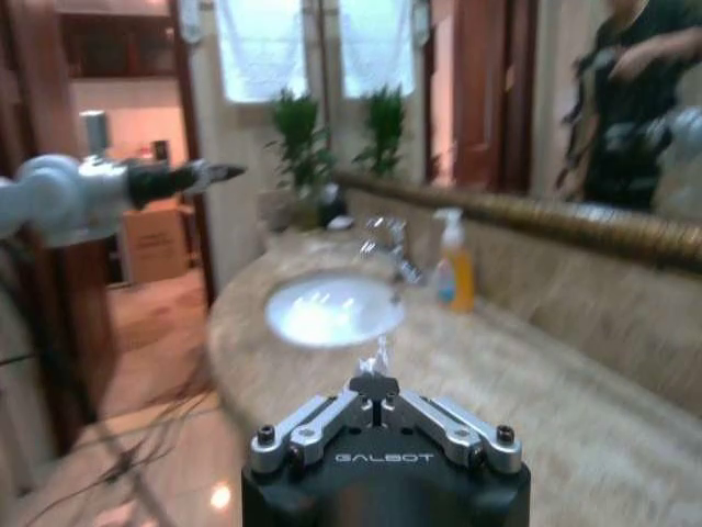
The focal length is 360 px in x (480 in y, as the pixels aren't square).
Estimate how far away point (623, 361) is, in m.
0.494
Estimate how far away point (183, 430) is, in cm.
184.1
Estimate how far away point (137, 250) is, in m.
3.804
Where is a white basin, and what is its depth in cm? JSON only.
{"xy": [335, 307], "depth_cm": 88.4}
